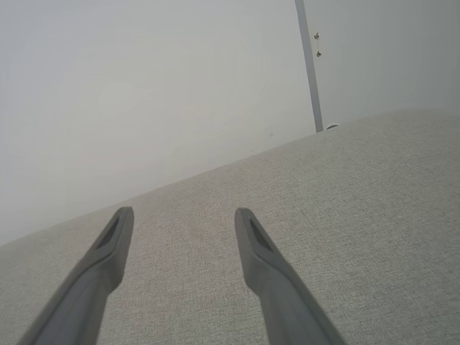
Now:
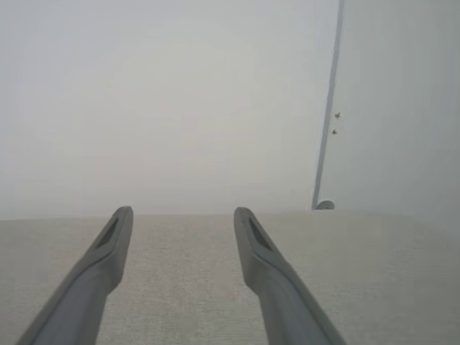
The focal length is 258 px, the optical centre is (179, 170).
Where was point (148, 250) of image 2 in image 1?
[166, 208]
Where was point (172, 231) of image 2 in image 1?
[184, 188]
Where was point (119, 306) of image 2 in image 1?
[149, 255]
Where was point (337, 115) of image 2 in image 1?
[316, 36]
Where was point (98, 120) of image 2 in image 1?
[92, 115]
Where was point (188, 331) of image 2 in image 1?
[211, 255]
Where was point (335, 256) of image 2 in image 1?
[337, 160]
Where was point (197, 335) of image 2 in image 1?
[219, 256]
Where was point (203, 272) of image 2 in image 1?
[216, 209]
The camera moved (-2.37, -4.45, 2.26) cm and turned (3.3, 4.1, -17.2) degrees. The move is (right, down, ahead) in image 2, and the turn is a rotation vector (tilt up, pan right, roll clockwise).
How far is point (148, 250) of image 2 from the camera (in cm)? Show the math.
Match in image 1: (166, 208)
Lens distortion: small
With the camera's turn undone = (166, 208) rotated by (-3.3, -4.1, 17.2) degrees = (134, 215)
Parallax in y = 215 - 250 = -35 px
Pixels from centre = 215 - 170 = 45 px
Depth = (focal length * move down - pixels from centre * move ahead) / parallax = (258 * (-4.45) - 45 * 2.26) / (-35) = (-1148.1 - 101.7) / (-35) = -1249.8 / (-35) = 35.7 cm
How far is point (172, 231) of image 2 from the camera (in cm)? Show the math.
Match in image 1: (184, 188)
Lens distortion: small
With the camera's turn undone = (184, 188) rotated by (-3.3, -4.1, 17.2) degrees = (158, 201)
Parallax in y = 201 - 231 = -30 px
Pixels from centre = 201 - 170 = 31 px
Depth = (focal length * move down - pixels from centre * move ahead) / parallax = (258 * (-4.45) - 31 * 2.26) / (-30) = (-1148.1 - 70.06) / (-30) = -1218.16 / (-30) = 40.6 cm
